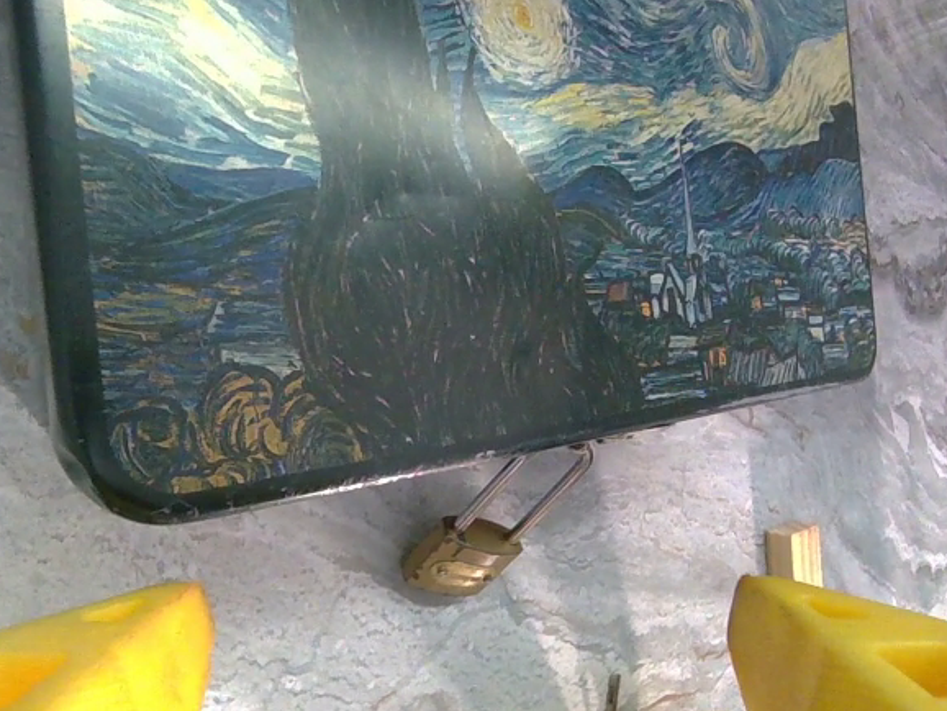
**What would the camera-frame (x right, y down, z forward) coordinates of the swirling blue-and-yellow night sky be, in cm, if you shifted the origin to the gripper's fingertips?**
4.5, -11.5, 6.2

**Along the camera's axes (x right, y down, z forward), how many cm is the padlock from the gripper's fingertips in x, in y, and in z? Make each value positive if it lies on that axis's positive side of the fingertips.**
0.0, 1.9, 10.1

